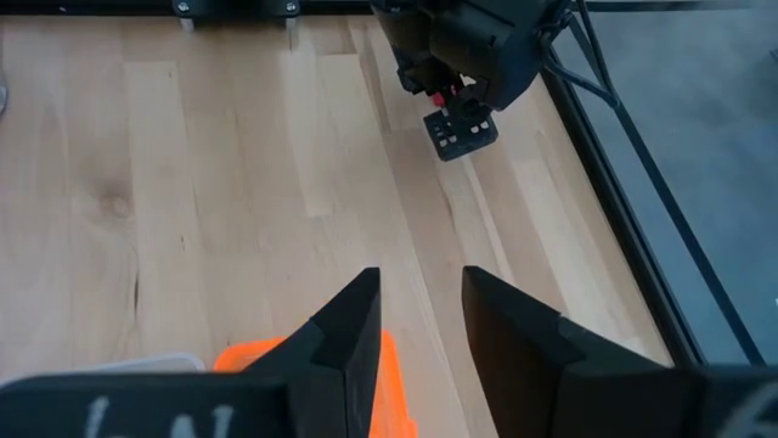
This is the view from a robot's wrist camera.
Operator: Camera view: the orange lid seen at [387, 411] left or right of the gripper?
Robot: Left.
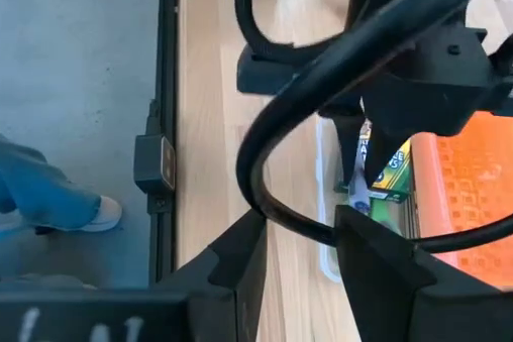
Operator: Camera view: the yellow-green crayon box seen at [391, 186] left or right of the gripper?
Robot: Right.
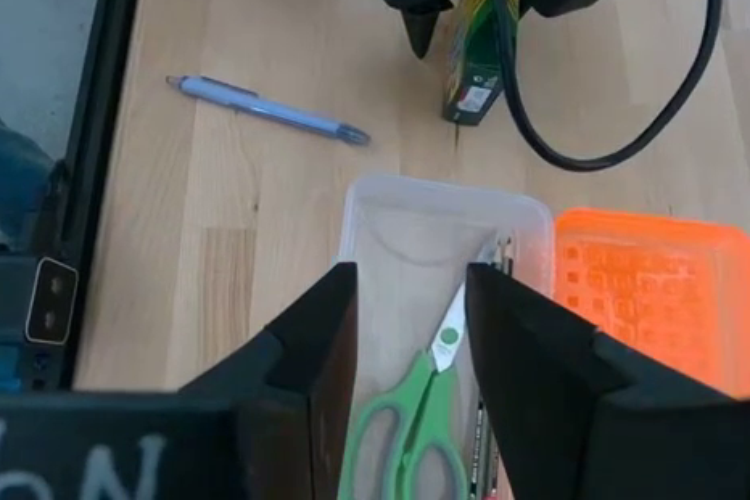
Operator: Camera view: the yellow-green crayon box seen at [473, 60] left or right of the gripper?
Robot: Right.
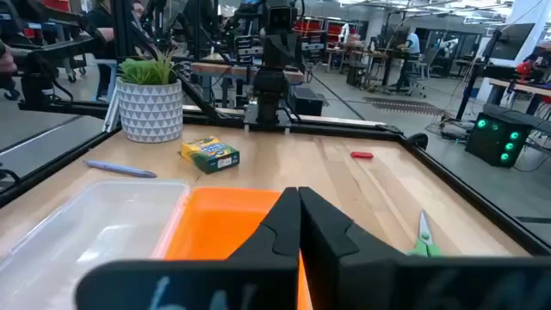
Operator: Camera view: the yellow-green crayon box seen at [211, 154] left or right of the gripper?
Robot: Left.
